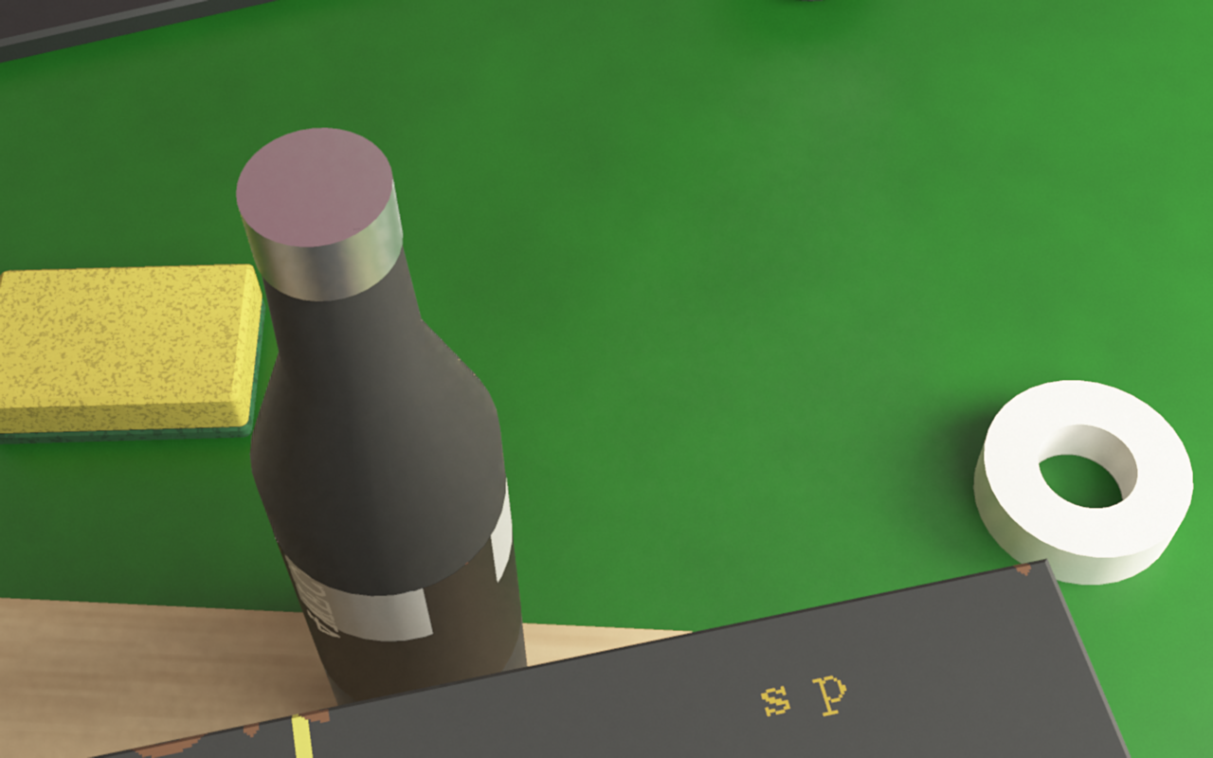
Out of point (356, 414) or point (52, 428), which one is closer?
point (356, 414)

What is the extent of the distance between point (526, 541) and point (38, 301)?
18.8cm

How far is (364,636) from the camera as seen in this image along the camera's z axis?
0.410 metres

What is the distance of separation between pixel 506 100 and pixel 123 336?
7.19 inches

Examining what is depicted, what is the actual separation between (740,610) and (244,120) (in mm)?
282

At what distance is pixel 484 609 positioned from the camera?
0.421 m

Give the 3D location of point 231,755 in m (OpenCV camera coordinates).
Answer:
(-0.044, 0.045, 0.191)

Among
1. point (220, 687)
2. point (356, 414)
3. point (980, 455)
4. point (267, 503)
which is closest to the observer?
point (356, 414)

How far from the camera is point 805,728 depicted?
19.3cm

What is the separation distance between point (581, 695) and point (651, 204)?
0.426 m

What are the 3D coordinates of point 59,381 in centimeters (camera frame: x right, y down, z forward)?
(-18.2, 0.1, 53.4)

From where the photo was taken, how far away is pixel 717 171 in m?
0.617

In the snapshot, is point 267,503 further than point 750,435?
No

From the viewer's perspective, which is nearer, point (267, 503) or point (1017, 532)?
point (267, 503)

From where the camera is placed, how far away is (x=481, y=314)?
0.580m

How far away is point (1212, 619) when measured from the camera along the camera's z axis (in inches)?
20.11

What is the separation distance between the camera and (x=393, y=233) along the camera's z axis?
315 mm

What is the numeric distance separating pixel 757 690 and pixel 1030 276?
1.385 ft

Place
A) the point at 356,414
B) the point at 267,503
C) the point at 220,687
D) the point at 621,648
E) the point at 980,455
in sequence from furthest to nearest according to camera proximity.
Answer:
1. the point at 980,455
2. the point at 220,687
3. the point at 267,503
4. the point at 356,414
5. the point at 621,648

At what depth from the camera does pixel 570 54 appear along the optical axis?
2.140 ft

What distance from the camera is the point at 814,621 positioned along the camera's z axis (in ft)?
0.657

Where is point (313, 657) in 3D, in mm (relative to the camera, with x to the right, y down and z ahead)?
(-92, 87, 505)

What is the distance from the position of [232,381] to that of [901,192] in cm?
25.8
